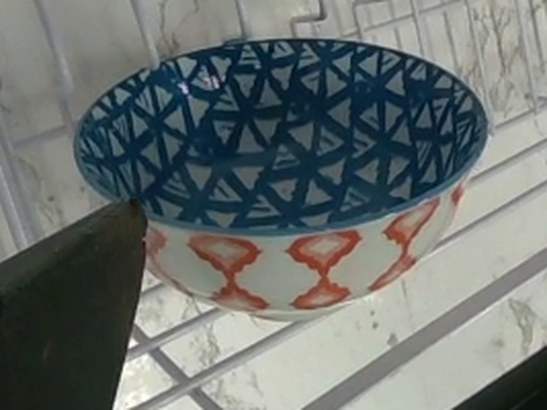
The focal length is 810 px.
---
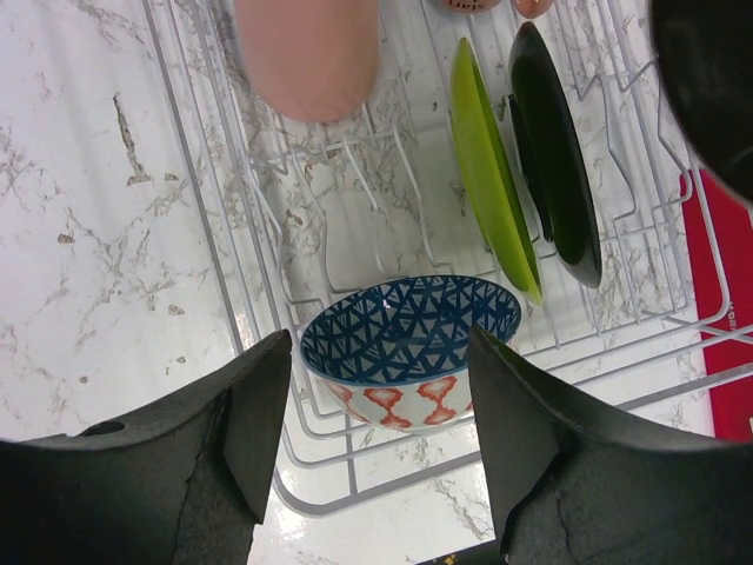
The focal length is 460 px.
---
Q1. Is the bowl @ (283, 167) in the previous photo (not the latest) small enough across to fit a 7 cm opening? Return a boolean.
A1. False

